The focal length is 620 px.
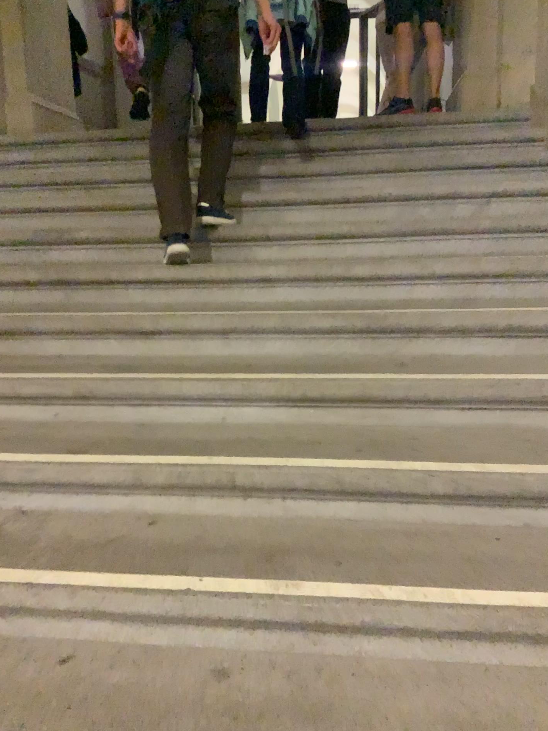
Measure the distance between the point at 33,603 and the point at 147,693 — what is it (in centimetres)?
34

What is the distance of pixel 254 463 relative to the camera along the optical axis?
162 centimetres

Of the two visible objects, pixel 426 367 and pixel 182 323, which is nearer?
pixel 426 367

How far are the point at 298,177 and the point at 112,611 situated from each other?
2.31 meters

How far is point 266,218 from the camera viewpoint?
284 cm

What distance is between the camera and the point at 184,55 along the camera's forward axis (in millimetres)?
2476

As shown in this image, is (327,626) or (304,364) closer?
(327,626)

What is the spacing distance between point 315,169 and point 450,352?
1555 millimetres

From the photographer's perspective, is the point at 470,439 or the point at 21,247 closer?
the point at 470,439

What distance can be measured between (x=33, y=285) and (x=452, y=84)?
2839 mm

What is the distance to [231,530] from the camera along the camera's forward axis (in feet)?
5.09

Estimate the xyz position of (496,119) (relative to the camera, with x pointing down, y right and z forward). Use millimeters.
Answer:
(-1420, 1284, 3583)

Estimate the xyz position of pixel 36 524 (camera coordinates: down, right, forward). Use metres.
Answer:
(0.41, -0.61, 1.60)

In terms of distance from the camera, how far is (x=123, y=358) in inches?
82.4

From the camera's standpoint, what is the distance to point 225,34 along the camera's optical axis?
251cm

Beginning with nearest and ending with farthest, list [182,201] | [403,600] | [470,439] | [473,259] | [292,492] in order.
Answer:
[403,600], [292,492], [470,439], [473,259], [182,201]

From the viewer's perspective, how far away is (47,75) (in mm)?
4473

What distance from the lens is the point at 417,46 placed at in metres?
3.78

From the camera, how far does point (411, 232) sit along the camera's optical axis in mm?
2614

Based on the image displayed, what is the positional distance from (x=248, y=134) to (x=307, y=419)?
7.49 ft

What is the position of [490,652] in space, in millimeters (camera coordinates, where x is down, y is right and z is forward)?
(580, 438, 1271)

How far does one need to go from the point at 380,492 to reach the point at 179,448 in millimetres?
565

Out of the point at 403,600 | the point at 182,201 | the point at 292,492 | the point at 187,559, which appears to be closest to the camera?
the point at 403,600
